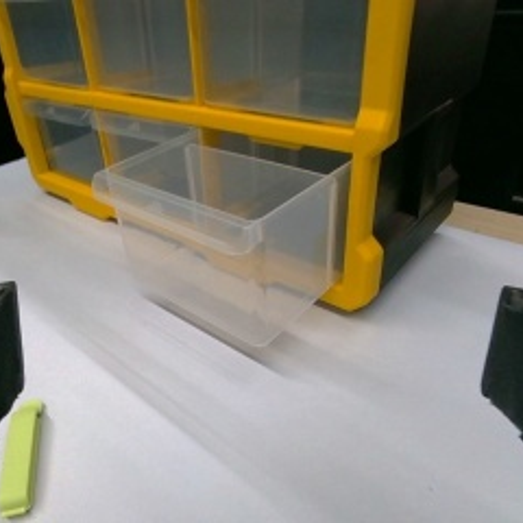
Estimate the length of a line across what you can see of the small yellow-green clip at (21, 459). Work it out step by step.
Real span ≈ 1.7 cm
Edges: (2, 457), (37, 461)
Span in the image = √((37 − 2)² + (461 − 457)²) = 35 px
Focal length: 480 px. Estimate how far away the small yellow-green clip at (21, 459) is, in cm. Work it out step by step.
Depth = focal length × real span ÷ span in the image = 480 × 1.7 ÷ 35 = 23.3 cm
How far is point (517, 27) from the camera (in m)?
1.173
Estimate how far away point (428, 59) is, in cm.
24.8
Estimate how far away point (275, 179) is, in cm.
27.8
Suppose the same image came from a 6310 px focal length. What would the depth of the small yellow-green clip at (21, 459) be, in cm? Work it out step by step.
Depth = focal length × real span ÷ span in the image = 6310 × 1.7 ÷ 35 = 306.5 cm
